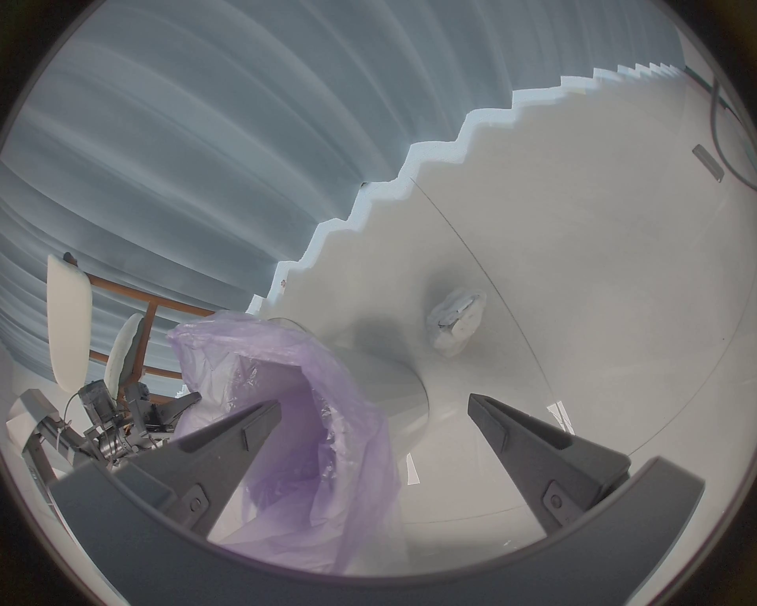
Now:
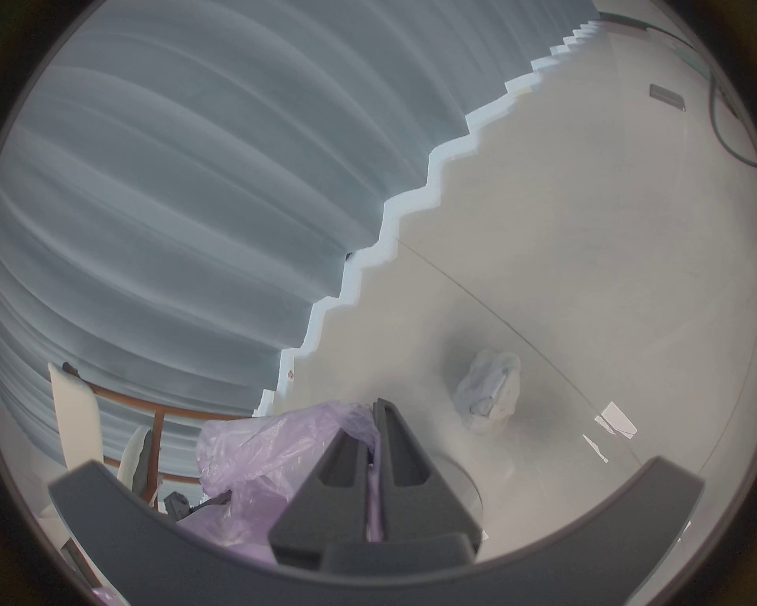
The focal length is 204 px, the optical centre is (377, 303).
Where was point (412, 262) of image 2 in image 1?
[421, 204]
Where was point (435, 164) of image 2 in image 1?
[470, 124]
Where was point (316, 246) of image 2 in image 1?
[336, 168]
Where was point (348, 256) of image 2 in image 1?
[363, 185]
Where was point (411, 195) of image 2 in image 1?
[438, 145]
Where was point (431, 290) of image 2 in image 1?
[431, 231]
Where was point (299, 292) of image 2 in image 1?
[309, 209]
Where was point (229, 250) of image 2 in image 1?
[255, 154]
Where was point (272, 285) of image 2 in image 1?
[286, 195]
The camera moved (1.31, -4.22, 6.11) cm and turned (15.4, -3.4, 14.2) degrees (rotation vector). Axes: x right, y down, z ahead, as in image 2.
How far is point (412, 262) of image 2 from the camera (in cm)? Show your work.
Match in image 1: (421, 204)
Lens distortion: small
Without the rotation = (421, 204) rotated by (-15.4, 3.4, -14.2) degrees = (412, 256)
Shift in y = 256 - 262 = -6 px, too small to triangulate
Depth ≈ 43.3 cm
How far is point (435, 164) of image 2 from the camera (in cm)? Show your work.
Match in image 1: (470, 124)
Lens distortion: too large to triangulate
Depth ≈ 47.0 cm
